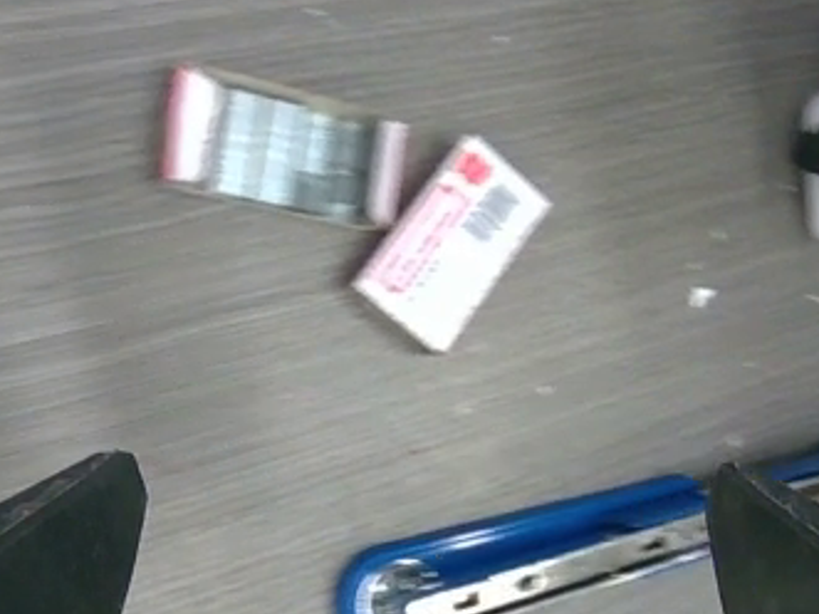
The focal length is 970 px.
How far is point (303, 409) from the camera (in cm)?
32.9
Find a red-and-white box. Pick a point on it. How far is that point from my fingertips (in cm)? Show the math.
Where the fingertips would meet: pixel (421, 476), depth ≈ 14.9 cm
Red-and-white box: pixel (466, 226), depth ≈ 33.5 cm
Forward = object depth − fingertip depth = 33.5 − 14.9 = 18.6 cm
Right of the fingertips ≈ 1.3 cm
Down from the fingertips ≈ -6.5 cm
Distance = √(forward² + right² + down²) = √(18.6² + 1.3² + (-6.5)²) = 19.7 cm
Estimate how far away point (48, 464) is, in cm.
29.6
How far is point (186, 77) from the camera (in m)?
0.299
